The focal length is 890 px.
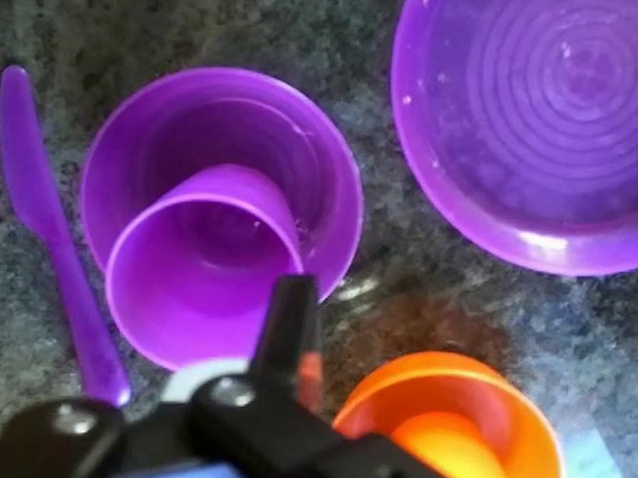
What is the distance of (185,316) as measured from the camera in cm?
39.3

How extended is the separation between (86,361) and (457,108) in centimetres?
22.0

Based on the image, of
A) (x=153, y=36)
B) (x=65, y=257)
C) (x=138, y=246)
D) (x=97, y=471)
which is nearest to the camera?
(x=97, y=471)

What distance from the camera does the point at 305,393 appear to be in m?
0.133

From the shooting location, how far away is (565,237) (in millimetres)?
423

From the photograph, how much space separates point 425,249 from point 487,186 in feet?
0.144

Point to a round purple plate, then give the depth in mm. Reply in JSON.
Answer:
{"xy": [593, 65], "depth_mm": 401}

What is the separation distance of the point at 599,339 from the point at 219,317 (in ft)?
0.640

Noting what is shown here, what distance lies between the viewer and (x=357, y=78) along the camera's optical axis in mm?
410

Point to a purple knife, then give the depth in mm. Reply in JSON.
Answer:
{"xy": [35, 194], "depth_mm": 429}

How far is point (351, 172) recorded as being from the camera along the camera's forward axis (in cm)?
38.0

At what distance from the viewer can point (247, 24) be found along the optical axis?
1.326 feet

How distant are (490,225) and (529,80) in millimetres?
71

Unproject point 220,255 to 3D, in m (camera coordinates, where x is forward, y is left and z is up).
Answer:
(0.431, 0.046, -0.008)

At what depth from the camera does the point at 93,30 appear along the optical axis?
0.407 metres

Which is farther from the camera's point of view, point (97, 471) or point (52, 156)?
point (52, 156)

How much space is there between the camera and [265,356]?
129 millimetres

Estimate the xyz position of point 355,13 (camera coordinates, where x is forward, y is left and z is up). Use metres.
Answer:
(0.401, -0.017, 0.103)

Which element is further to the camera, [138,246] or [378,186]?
[378,186]
